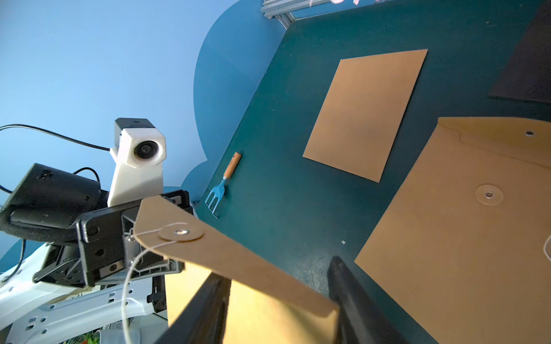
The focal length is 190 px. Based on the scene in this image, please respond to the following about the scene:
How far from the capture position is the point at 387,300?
26.8 cm

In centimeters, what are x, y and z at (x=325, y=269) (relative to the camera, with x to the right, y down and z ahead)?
(8.7, 17.7, 33.7)

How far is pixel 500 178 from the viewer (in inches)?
9.11

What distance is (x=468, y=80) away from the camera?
0.937ft

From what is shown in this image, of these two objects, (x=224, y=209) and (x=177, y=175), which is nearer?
(x=224, y=209)

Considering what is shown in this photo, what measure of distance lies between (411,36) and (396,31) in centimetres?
3.6

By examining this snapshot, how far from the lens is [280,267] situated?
0.397 metres

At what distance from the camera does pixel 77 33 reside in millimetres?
448

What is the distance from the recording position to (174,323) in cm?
6.7

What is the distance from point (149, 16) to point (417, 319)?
0.791m

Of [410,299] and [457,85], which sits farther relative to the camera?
[457,85]

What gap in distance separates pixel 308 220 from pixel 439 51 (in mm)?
358

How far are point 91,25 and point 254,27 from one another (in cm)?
44.1

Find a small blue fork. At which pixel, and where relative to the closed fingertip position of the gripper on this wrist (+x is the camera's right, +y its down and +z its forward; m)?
(222, 184), offset (-0.173, 0.020, 0.525)

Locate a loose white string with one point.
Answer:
(124,310)

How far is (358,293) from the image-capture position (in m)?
0.073

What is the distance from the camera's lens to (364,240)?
311mm

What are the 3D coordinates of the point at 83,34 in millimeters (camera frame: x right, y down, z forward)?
(-455, -275, 453)
